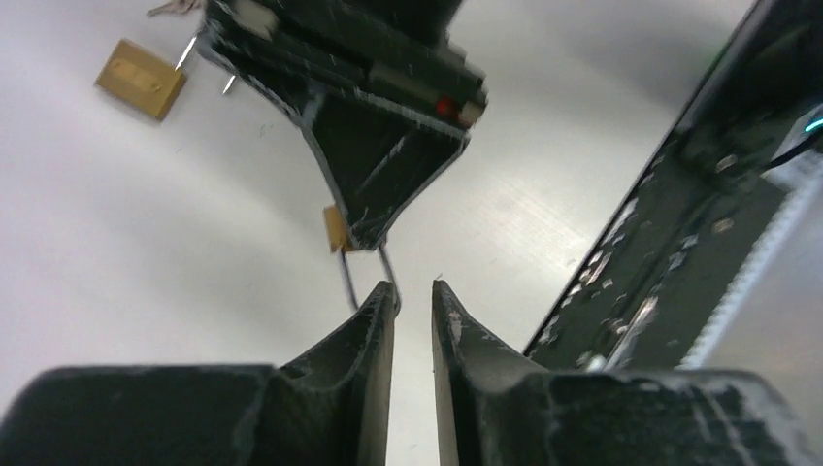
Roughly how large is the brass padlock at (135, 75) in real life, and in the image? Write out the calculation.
True span: about 6.8 cm
Endpoints: (107, 60), (176, 97)
Span in pixels = sqrt((176 - 107)^2 + (97 - 60)^2) = 78 px
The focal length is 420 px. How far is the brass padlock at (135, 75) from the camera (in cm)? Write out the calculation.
Distance from the camera = focal length * true span / span in pixels = 420 * 6.8 / 78 = 36.6 cm
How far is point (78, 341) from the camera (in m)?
0.38
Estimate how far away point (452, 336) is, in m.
0.09
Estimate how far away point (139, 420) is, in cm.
3.1
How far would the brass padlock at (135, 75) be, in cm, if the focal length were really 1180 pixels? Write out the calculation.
Distance from the camera = focal length * true span / span in pixels = 1180 * 6.8 / 78 = 102.9 cm
